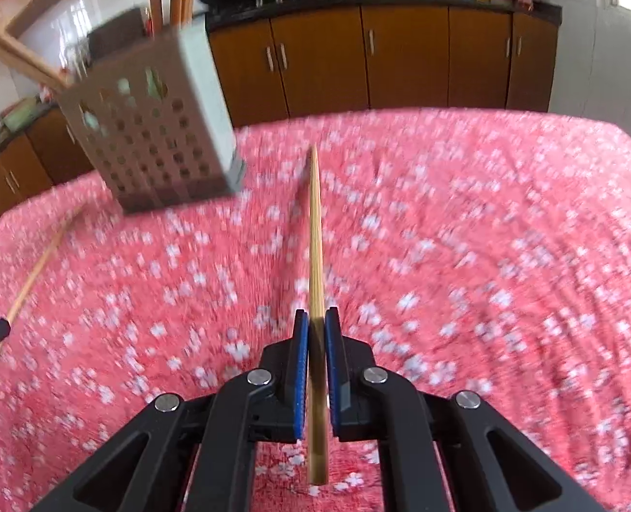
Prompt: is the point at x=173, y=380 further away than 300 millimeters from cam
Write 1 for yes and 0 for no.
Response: 0

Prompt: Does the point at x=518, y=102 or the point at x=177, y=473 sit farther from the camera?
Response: The point at x=518, y=102.

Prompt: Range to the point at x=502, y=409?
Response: About 108 millimeters.

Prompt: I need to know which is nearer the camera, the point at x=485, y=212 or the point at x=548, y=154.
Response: The point at x=485, y=212.

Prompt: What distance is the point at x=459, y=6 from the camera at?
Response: About 885 millimeters.

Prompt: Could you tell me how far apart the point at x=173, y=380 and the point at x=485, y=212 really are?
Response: About 233 millimeters.

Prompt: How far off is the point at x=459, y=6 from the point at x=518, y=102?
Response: About 679 millimeters.

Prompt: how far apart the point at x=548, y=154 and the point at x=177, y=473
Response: About 378 millimeters.

